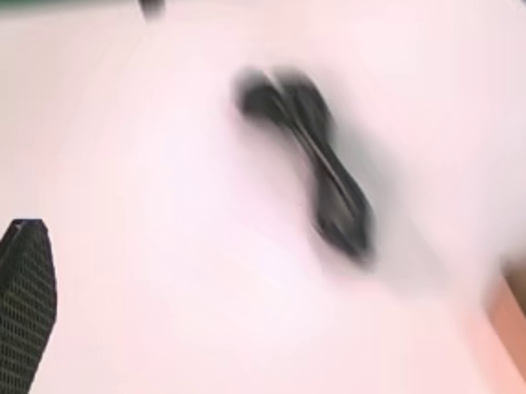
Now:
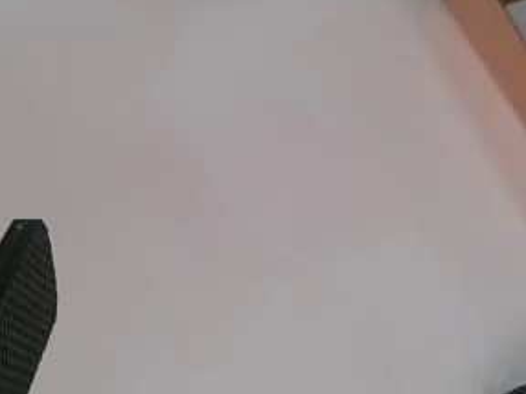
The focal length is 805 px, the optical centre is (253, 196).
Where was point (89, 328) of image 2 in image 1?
out of view
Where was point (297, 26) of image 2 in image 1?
[363, 325]
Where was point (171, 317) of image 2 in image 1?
out of view
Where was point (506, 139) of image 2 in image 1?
out of view
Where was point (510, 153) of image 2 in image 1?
out of view
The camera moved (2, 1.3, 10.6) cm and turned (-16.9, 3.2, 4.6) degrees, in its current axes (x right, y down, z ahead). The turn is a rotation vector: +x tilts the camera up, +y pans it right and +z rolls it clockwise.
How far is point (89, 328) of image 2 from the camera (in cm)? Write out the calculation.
Match in image 1: out of view, so can't triangulate
Depth by eye: about 35.1 cm
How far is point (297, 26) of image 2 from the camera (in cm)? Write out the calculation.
Match in image 1: (363, 325)
Lens distortion: small
With the camera's turn undone = (363, 325) rotated by (16.9, -3.2, -4.6) degrees = (317, 79)
Shift in y = 79 - 26 = 53 px
Pixels from centre = 79 - 196 = -117 px
Depth = (focal length * move down - pixels from centre * move ahead) / shift = (805 * 1.3 - (-117) * 10.6) / 53 = (1046.5 - (-1240.2)) / 53 = 2286.7 / 53 = 43.1 cm
